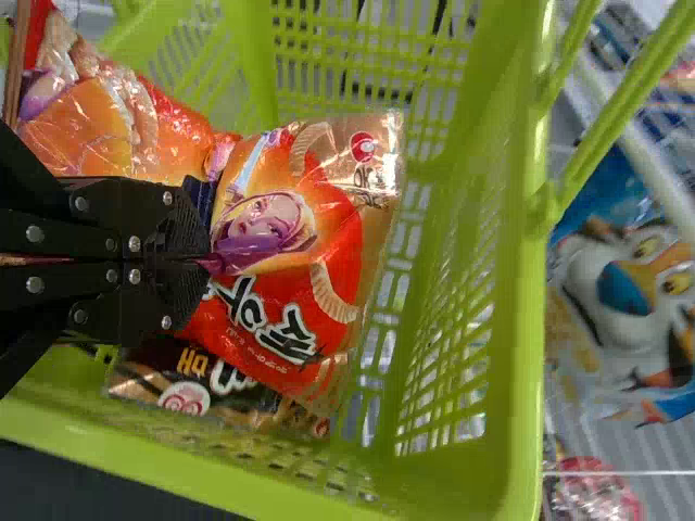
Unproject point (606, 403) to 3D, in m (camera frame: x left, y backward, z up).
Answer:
(-0.242, -0.404, -0.139)

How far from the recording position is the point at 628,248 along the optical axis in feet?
1.25

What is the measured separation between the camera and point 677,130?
1.162 feet

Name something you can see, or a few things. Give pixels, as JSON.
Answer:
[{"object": "dark packet", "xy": [197, 384]}]

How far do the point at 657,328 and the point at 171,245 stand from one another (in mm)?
379

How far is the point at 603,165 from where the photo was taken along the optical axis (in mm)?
406

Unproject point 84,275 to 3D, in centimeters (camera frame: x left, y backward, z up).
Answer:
(6.9, -11.0, -0.4)

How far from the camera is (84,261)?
0.12 metres

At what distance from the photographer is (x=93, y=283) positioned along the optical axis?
0.11 meters

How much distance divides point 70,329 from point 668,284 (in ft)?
1.35

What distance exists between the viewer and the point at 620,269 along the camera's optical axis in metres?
0.38

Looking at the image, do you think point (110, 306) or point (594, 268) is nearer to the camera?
point (110, 306)

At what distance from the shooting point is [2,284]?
8.7 cm

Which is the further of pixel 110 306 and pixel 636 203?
pixel 636 203

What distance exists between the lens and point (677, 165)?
1.159 ft

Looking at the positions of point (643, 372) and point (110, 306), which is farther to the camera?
point (643, 372)

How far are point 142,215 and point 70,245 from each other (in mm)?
32
